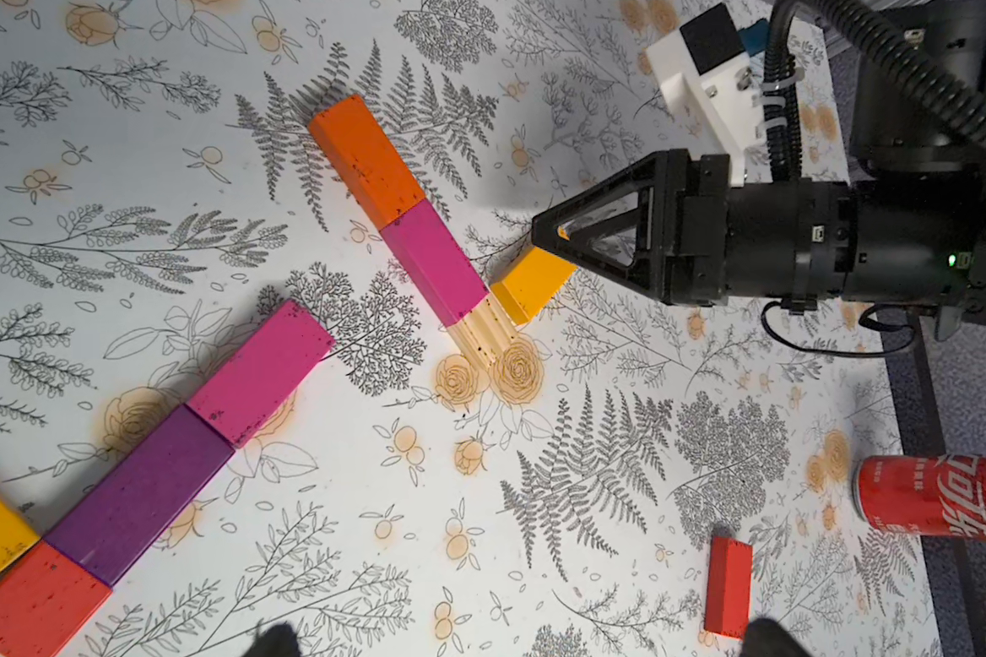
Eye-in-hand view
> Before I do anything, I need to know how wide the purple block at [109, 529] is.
2.8 cm.
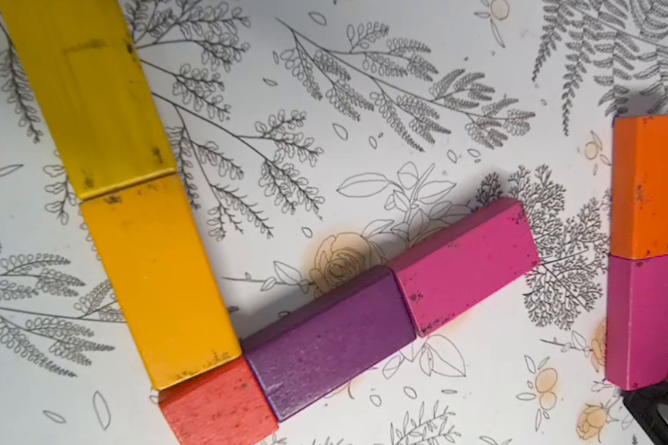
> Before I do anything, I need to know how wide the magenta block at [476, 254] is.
3.1 cm.
